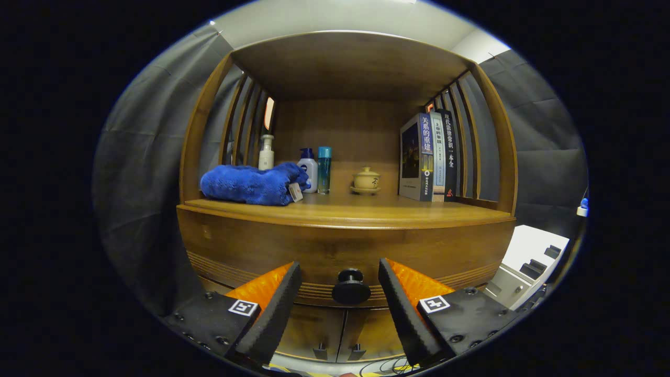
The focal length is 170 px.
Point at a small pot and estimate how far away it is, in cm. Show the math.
Pixel: (366, 179)
Edges: (354, 177), (379, 177)
Span in the image = 379 − 354 = 25 px
True span ≈ 7.1 cm
Distance = focal length × true span ÷ span in the image = 170 × 7.1 ÷ 25 = 48.3 cm
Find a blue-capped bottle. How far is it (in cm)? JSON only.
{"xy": [324, 150], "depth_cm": 45.6}
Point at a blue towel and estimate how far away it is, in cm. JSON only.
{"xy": [247, 185], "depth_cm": 22.8}
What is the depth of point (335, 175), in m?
0.554
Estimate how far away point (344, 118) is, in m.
0.537
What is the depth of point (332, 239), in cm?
18.4
